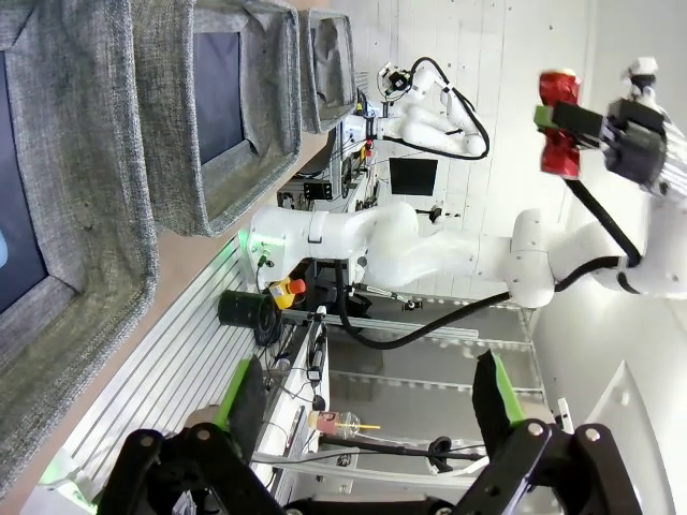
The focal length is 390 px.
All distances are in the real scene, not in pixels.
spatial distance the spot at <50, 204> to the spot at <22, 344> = 99 millimetres
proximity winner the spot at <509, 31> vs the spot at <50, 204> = The spot at <50, 204>
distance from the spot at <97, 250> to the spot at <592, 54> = 3728 millimetres
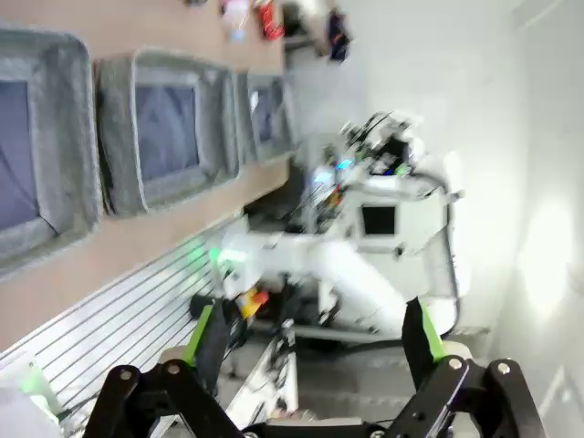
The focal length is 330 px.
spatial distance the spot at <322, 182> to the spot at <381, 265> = 1755 millimetres
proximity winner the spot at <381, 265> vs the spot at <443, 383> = The spot at <443, 383>
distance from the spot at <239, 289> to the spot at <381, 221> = 2049 millimetres
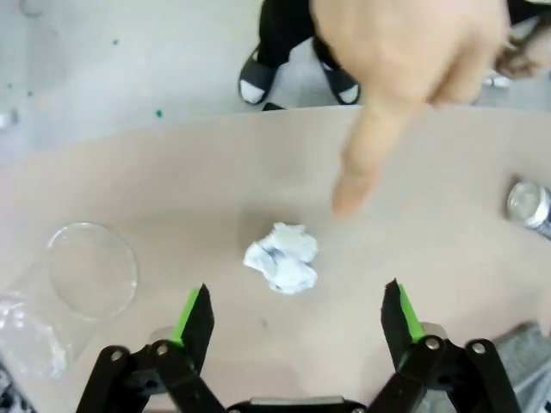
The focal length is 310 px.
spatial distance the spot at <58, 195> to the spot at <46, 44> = 1202 millimetres
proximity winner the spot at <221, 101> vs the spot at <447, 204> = The spot at <447, 204>
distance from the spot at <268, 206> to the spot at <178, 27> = 1019 millimetres
